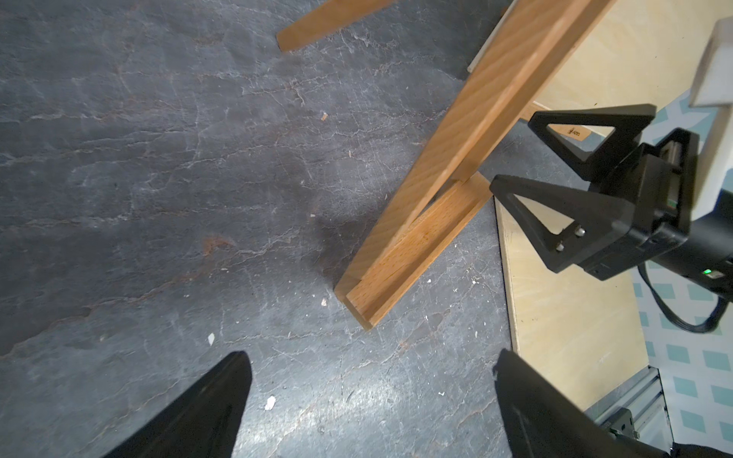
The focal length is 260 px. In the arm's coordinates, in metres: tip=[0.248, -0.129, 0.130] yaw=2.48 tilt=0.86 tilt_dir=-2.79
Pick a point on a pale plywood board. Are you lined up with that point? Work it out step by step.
Pale plywood board: at (573, 315)
Where the gripper would land if it went straight down: (290, 326)
Offset right in the picture ≈ 0.426 m
Offset up in the picture ≈ -0.015 m, ignoring height (the point only appears above the landing spot because of the viewpoint)
Picture right, in the arm's axes = (cos(yaw), sin(yaw)) = (cos(2.48), sin(2.48)) = (-0.789, 0.614)
Picture up, in the arm's axes = (-sin(yaw), cos(yaw)) = (-0.614, -0.789)
Move = offset right × picture right + offset up × picture up = 0.426 × (-0.789, 0.614) + (-0.015) × (-0.614, -0.789) = (-0.327, 0.273) m
New position = tip + move = (0.248, -0.129) + (-0.327, 0.273) = (-0.079, 0.144) m
Distance to move = √((-0.327)² + 0.273²) = 0.426 m
Lined up (within 0.02 m)? 0.426 ≥ 0.02, so no
